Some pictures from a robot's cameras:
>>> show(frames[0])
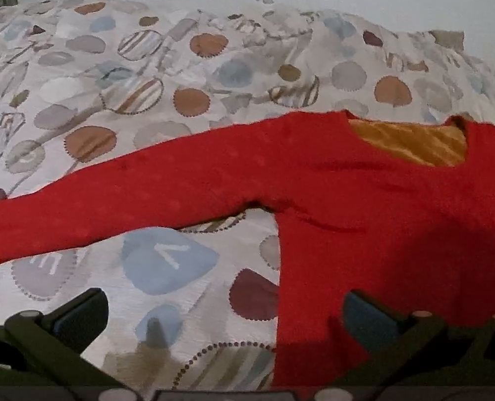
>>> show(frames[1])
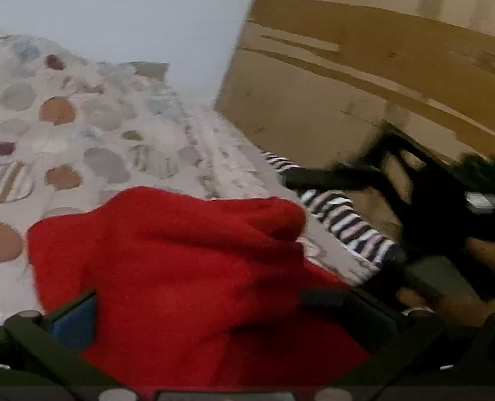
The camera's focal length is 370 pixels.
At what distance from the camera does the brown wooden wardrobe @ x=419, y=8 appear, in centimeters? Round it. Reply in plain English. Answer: That's 88 centimeters.
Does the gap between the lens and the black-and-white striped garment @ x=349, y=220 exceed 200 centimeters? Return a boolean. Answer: False
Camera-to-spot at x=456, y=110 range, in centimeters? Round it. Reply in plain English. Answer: Estimated at 81 centimeters.
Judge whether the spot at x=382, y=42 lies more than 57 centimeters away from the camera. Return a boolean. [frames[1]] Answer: True
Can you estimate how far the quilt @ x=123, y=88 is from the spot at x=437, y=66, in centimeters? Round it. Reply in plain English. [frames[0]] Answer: approx 54 centimeters
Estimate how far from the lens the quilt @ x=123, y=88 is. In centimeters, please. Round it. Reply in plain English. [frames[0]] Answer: Approximately 46 centimeters.
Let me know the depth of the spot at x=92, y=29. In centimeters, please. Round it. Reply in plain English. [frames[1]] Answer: Around 125 centimeters.
